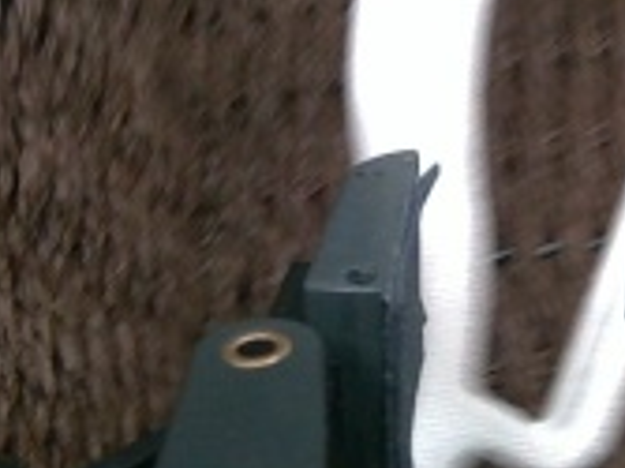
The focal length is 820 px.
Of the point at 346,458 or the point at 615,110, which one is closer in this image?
the point at 346,458

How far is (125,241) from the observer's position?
0.163 m

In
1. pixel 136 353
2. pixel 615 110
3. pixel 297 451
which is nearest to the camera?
pixel 297 451

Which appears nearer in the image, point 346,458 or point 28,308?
point 346,458

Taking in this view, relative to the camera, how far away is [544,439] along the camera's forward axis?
177 millimetres

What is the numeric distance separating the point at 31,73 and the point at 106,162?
0.099ft

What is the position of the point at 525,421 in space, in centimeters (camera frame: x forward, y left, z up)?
(18.1, -4.8, -4.2)

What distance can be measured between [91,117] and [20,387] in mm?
50

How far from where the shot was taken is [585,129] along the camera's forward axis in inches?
7.71

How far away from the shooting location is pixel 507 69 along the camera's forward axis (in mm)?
204

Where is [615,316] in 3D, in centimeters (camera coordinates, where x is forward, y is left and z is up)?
(18.0, -7.0, -1.9)

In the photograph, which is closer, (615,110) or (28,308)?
(28,308)

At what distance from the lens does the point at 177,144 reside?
0.202 metres

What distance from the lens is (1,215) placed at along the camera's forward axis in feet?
0.391

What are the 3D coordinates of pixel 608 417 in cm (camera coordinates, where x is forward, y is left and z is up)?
(17.6, -6.6, -4.1)

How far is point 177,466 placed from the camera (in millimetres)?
59

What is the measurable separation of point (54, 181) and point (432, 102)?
0.061 m

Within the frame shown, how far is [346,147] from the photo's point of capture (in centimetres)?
20.7

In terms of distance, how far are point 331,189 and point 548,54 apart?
0.066 meters

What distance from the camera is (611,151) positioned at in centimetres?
19.3

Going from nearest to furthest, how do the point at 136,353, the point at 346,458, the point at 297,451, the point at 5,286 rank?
the point at 297,451 → the point at 346,458 → the point at 5,286 → the point at 136,353

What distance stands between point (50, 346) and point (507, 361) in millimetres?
100

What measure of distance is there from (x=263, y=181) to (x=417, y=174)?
11.4 cm
